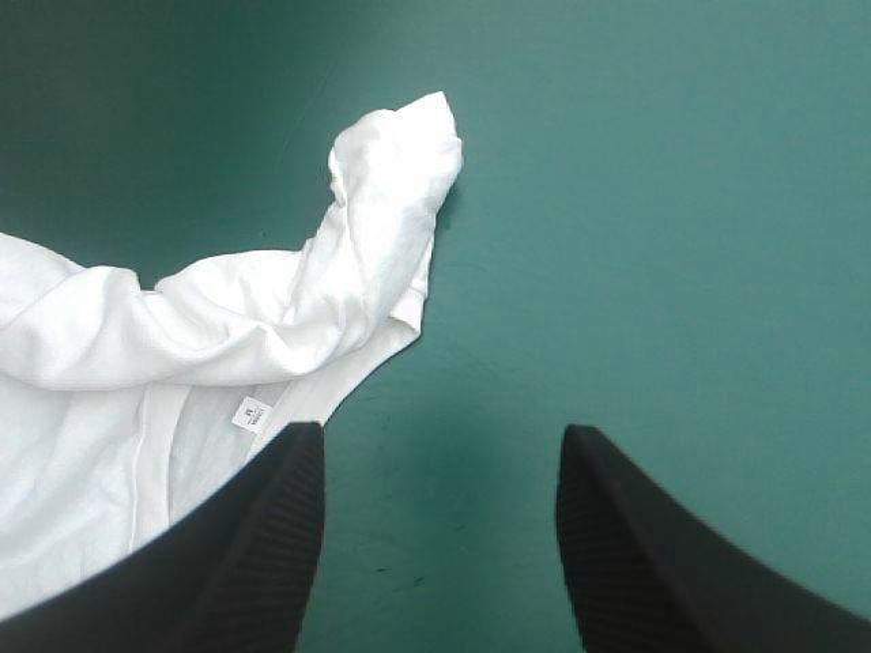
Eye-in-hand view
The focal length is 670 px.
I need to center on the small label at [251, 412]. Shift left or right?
Left
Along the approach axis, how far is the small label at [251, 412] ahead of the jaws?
~19.4 cm
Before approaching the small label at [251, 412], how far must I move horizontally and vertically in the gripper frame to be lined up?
9.4 cm to the left, 10.3 cm down
